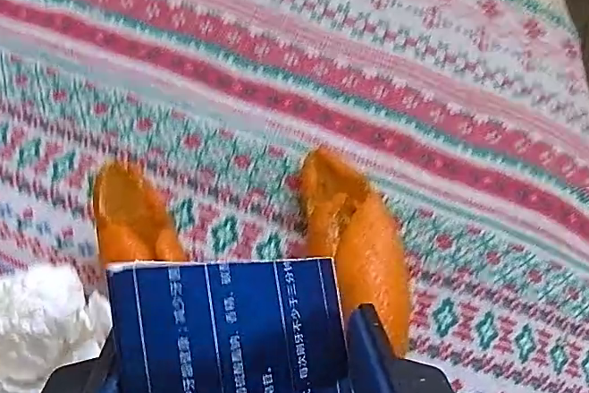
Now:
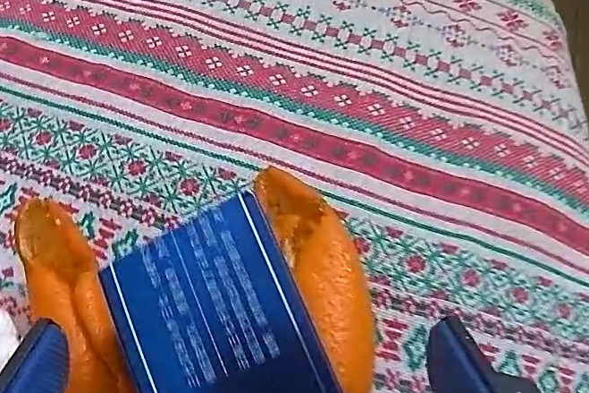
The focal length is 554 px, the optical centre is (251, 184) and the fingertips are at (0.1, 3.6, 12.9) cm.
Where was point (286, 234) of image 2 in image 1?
[334, 209]
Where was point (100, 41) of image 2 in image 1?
[154, 23]
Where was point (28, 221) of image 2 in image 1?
[104, 181]
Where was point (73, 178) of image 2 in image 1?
[131, 148]
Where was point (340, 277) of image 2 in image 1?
[380, 249]
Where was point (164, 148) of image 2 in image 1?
[218, 125]
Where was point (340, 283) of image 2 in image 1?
[380, 254]
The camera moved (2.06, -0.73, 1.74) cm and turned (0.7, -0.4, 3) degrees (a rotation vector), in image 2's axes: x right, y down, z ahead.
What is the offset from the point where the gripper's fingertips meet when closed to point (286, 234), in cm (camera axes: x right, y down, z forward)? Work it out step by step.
In image 1: (334, 209)
Lens distortion: small
With the camera's turn undone = (334, 209) rotated by (-0.7, 0.4, -3) degrees = (339, 211)
Shift in x = 339 - 286 = 53 px
Pixels from centre = 339 - 251 = 88 px
Depth = (focal length * move right - pixels from centre * move ahead) / shift = (554 * 2.06 - 88 * 1.74) / 53 = (1141.24 - 153.12) / 53 = 988.12 / 53 = 18.6 cm
Right of the camera = (x - centre x) * depth / focal length = (286 - 251) * 18.6 / 554 = 1.2 cm
Down from the camera = (y - centre y) * depth / focal length = (234 - 184) * 18.6 / 554 = 1.7 cm
From the fingertips = (right, down, depth) - fingertips = (1.2, 1.7, 18.6) - (0.1, 3.6, 12.9) = (1.1, -1.9, 5.7) cm
Between the fingers? no
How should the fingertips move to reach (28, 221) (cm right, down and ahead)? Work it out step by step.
In image 1: (104, 181)
Lens distortion: too large to triangulate
Depth ~ 16.3 cm
Right of the camera ~ -7.0 cm
Down from the camera ~ 1.2 cm
From the fingertips = (right, down, depth) - fingertips = (-7.0, 1.2, 16.3) - (0.1, 3.6, 12.9) = (-7.1, -2.4, 3.4) cm
Between the fingers? no
